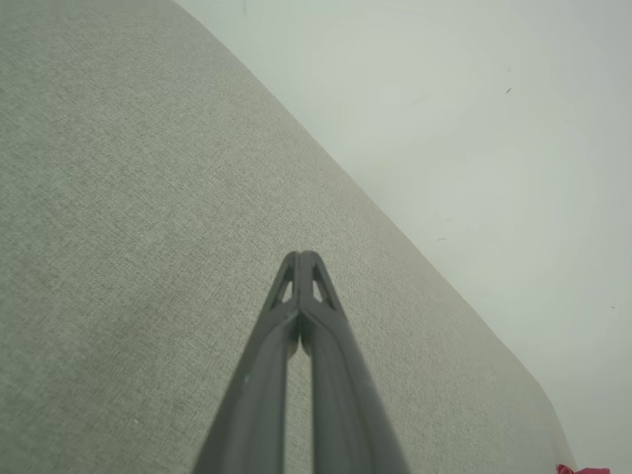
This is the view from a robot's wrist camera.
1. How far is it from the spot at (554, 236) over to the spot at (28, 126) (cm)? Format: JSON
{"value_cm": 77.8}
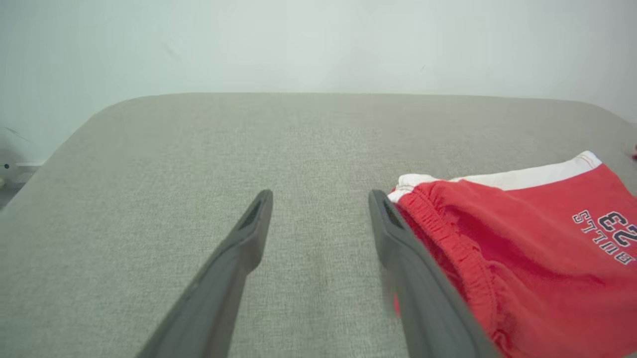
2. How far is it from the spot at (156, 112) over to the spot at (559, 38) (cm)? Format: JSON
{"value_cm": 87.7}
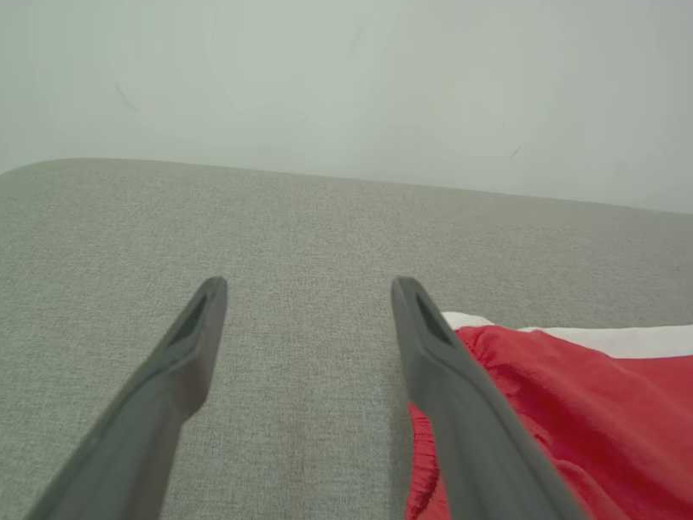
3. How far is it from the spot at (109, 203) over to the spot at (311, 36) (cm)? Format: JSON
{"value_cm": 32.9}
